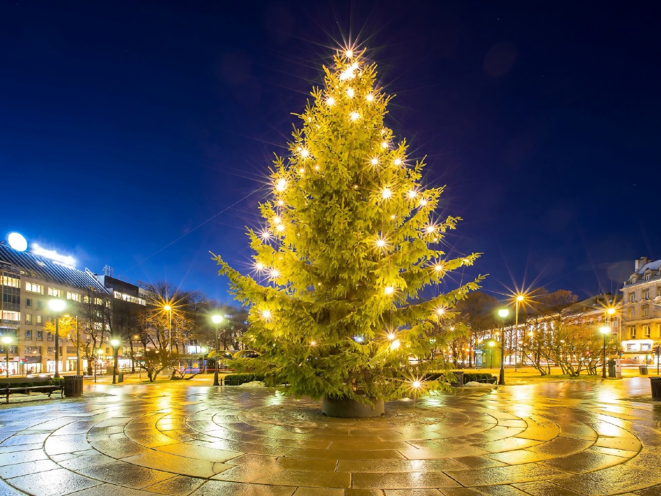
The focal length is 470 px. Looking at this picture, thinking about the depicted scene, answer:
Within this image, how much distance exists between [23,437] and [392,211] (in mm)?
10775

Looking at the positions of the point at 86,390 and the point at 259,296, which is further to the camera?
the point at 86,390

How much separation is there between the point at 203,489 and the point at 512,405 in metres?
12.7

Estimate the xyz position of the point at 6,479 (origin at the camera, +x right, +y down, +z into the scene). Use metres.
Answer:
(-5.17, 3.68, 7.58)

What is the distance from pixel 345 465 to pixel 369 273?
622 cm

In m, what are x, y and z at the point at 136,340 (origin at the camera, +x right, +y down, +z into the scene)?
(-32.31, 15.41, 78.89)

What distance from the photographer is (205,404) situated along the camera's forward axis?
55.6ft

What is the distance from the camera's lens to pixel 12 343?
72461 millimetres

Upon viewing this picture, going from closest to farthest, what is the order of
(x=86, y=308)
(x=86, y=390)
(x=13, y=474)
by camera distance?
(x=13, y=474), (x=86, y=390), (x=86, y=308)

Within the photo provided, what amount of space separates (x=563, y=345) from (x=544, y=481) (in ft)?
112

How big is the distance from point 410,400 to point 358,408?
15.9ft

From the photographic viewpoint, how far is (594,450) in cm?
944

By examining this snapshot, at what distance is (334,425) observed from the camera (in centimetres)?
1213

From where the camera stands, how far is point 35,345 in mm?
77398

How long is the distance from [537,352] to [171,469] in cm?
3778

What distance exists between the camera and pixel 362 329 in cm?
1300

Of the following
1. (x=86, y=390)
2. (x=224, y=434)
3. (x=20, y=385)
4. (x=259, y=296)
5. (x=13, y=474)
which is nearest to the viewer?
(x=13, y=474)

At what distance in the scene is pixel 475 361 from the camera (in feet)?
223

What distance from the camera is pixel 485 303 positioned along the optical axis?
66.7 meters

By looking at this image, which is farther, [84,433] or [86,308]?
[86,308]

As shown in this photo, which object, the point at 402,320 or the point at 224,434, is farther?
the point at 402,320

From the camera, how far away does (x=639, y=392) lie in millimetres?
21807

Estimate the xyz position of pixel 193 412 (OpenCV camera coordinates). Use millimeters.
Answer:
(-4219, 5084, 14643)
